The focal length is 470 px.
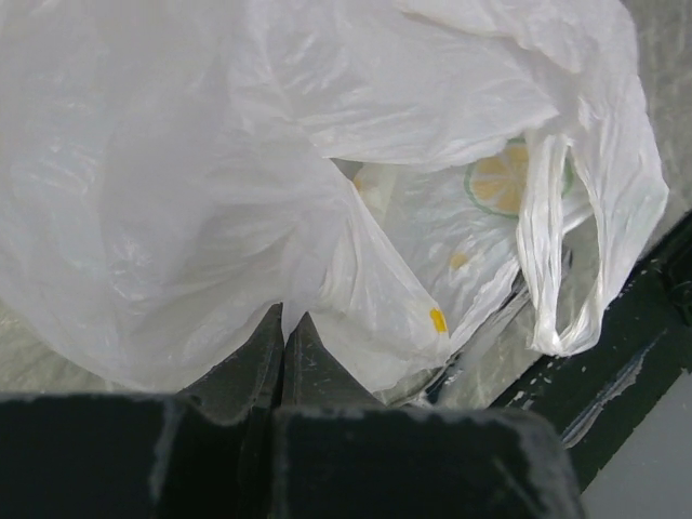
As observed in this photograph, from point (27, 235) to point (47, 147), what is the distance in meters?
0.04

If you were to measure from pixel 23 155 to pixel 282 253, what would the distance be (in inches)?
4.86

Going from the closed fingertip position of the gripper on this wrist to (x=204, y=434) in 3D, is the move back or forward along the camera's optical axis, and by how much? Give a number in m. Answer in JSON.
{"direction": "back", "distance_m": 0.109}

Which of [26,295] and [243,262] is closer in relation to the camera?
[243,262]

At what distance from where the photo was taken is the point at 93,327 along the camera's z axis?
0.624 feet

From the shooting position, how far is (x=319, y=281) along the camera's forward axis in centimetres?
14.8

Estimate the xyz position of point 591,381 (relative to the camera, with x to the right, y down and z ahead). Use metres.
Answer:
(0.214, 0.106, 0.421)

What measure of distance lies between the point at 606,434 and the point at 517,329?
0.14 meters

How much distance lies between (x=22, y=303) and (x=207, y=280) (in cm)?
9.8

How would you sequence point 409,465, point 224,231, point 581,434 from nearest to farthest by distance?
point 409,465, point 224,231, point 581,434

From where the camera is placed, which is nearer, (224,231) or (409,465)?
(409,465)

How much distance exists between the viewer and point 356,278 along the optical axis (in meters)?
0.15

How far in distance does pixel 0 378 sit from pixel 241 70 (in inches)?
7.90

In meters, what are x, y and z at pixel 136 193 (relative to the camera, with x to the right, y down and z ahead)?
(-0.081, -0.026, 0.175)

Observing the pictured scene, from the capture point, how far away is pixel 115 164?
181 mm

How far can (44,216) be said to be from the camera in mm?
187

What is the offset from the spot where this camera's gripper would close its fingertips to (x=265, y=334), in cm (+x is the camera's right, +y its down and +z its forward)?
(-0.2, 0.0, -3.6)

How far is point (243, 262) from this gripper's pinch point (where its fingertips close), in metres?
0.03

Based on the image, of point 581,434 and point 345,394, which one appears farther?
point 581,434

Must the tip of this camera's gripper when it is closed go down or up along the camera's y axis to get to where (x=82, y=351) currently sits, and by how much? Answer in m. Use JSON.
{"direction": "down", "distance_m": 0.022}

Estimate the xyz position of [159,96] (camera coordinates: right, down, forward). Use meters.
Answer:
(-0.074, -0.064, 0.179)

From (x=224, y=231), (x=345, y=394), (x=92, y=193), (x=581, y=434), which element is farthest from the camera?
(x=581, y=434)

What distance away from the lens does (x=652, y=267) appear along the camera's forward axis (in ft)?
1.50

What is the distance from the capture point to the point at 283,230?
162 millimetres

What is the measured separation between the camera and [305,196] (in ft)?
0.52

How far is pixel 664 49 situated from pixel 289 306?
506mm

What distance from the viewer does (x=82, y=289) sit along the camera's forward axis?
0.19m
